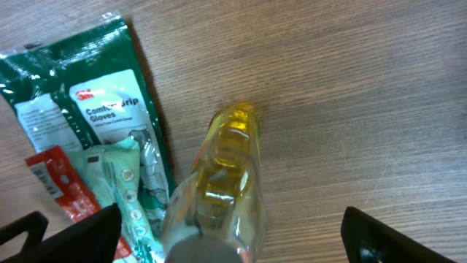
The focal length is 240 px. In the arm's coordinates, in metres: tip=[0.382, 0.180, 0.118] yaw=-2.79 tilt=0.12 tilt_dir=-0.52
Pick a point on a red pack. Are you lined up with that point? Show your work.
Red pack: at (49, 164)
Spot straight below the gripper: (243, 123)
Offset right in the picture ≈ -0.156 m
Offset up in the picture ≈ -0.025 m
Picture right, in the arm's axes = (cos(yaw), sin(yaw)) = (cos(-2.79), sin(-2.79)) = (-0.939, -0.344)
Picture up, in the arm's axes = (-sin(yaw), cos(yaw)) = (0.344, -0.939)
Move = offset right × picture right + offset up × picture up = -0.156 × (-0.939, -0.344) + (-0.025) × (0.344, -0.939) = (0.138, 0.077) m
Goal = tip + move = (0.382, 0.180) + (0.138, 0.077) = (0.520, 0.257) m
Distance to move = √(0.138² + 0.077²) = 0.158 m
Lined up (within 0.02 m)? 0.158 ≥ 0.02, so no
